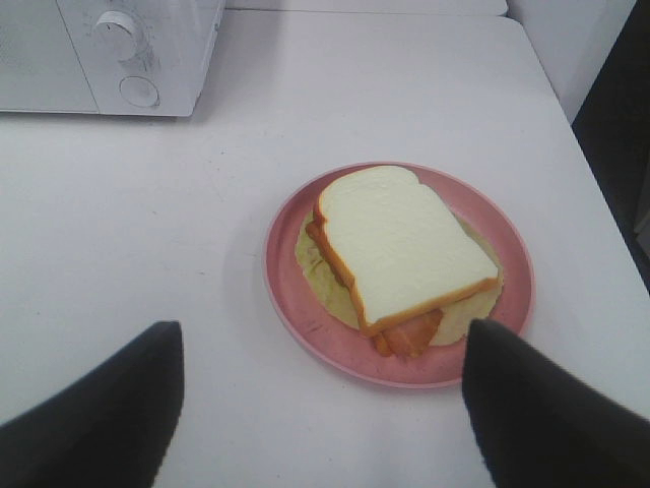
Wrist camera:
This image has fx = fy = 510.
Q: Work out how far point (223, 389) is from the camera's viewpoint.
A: It's 35.5 centimetres away.
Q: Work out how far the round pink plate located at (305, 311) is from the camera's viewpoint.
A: It's 38.8 centimetres away.
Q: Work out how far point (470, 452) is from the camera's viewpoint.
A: It's 33.4 centimetres away.
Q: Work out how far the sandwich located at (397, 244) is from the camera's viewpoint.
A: It's 37.2 centimetres away.
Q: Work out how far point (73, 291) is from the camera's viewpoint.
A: It's 40.2 centimetres away.
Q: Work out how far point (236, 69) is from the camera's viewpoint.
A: It's 59.8 centimetres away.
